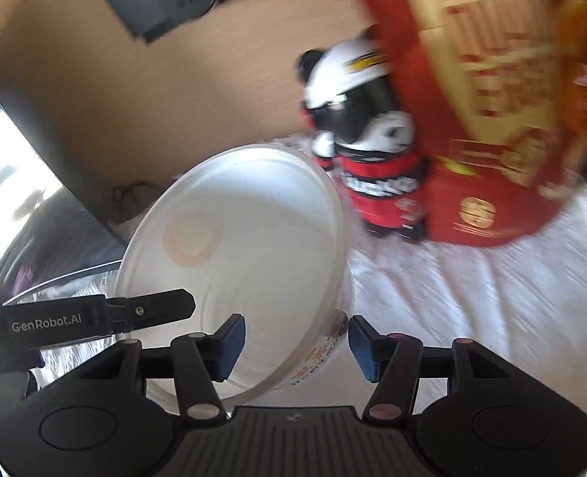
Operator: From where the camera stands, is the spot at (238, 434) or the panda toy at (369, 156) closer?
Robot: the spot at (238, 434)
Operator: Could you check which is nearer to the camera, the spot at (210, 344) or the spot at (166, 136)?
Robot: the spot at (210, 344)
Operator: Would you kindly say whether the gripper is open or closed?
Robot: The gripper is open.
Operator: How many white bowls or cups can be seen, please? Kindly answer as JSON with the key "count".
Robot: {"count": 1}
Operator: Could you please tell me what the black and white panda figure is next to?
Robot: A red and gold packet
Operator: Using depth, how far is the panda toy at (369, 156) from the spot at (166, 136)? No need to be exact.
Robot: roughly 30 cm
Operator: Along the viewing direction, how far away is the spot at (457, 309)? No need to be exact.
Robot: roughly 28 cm
